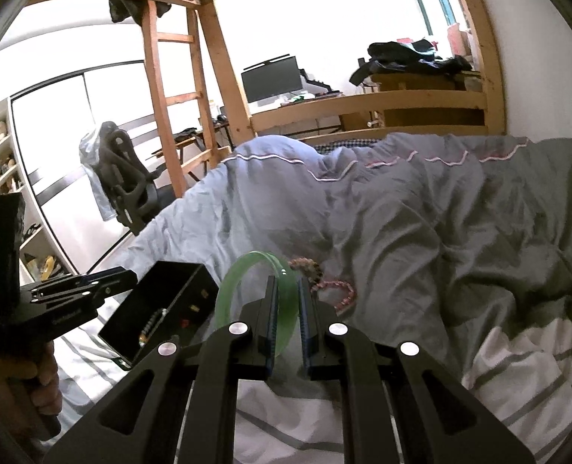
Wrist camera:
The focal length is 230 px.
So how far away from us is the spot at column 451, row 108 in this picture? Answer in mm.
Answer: about 653 mm
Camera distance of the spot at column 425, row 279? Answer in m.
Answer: about 0.203 m
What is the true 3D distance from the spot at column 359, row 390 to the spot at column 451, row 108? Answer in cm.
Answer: about 103.8 cm
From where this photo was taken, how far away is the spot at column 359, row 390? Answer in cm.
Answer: about 4.9 cm
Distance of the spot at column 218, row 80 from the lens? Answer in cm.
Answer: about 78.5 cm
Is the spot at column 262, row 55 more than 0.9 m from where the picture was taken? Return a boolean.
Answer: true
